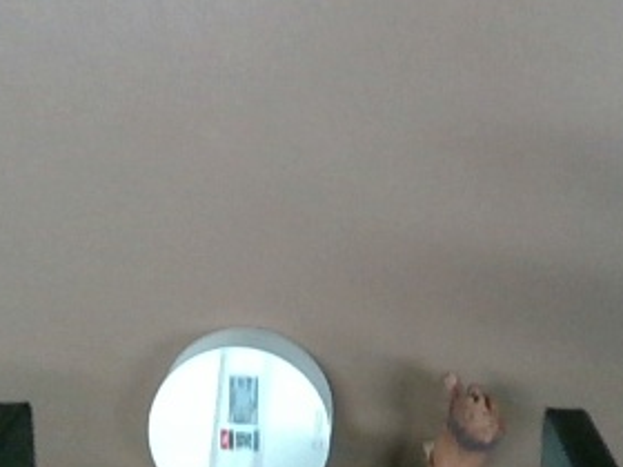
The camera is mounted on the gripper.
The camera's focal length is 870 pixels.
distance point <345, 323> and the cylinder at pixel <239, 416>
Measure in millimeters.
roughly 92 mm
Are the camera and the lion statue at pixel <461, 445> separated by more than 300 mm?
yes
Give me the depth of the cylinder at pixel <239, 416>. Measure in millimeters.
roughly 583 mm
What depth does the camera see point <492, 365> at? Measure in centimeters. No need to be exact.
roughly 59 cm
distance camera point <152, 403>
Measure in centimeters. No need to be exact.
roughly 61 cm
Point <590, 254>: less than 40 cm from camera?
no
